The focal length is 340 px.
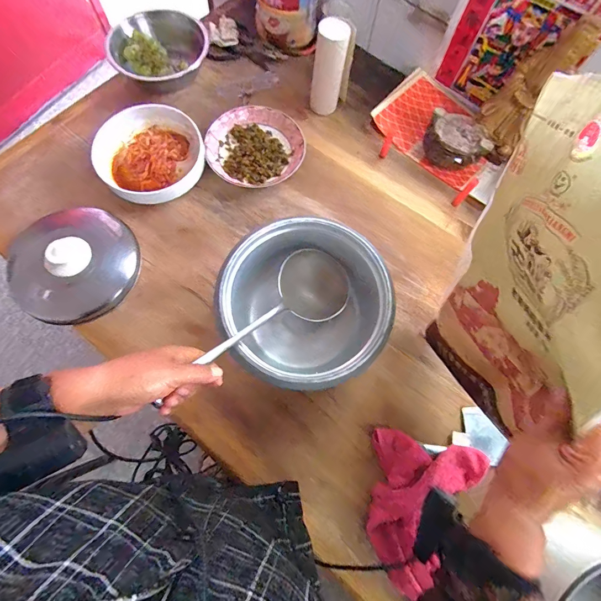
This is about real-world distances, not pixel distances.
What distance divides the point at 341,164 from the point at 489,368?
46.4 centimetres

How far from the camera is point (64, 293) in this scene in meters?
0.579

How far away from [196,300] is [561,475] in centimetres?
53.5

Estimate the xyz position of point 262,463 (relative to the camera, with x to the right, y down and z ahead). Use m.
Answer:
(-0.060, 0.256, 0.529)

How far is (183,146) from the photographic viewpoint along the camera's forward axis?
2.188ft

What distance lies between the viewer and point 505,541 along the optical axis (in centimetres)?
30.1

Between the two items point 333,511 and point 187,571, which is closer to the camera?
point 187,571

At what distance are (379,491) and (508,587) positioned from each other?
0.235 metres

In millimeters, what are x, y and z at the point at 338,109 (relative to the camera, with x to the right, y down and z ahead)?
(86, -425, 749)

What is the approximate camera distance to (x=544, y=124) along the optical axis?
0.311 meters

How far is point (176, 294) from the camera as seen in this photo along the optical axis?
584 millimetres

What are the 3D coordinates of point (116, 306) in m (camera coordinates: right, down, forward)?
(-0.319, 0.011, 0.584)

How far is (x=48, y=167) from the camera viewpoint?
665 mm

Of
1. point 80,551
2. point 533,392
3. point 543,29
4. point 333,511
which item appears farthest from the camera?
point 543,29

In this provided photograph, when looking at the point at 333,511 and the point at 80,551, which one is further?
the point at 333,511

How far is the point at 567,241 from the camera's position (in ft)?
0.933

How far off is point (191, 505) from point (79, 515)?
10.5cm

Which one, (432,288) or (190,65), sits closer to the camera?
(432,288)

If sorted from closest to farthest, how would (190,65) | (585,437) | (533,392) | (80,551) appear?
(80,551)
(585,437)
(533,392)
(190,65)

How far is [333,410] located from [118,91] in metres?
0.781

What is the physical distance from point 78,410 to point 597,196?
47.1cm

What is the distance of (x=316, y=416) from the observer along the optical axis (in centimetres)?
54.9

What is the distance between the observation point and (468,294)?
0.485 m
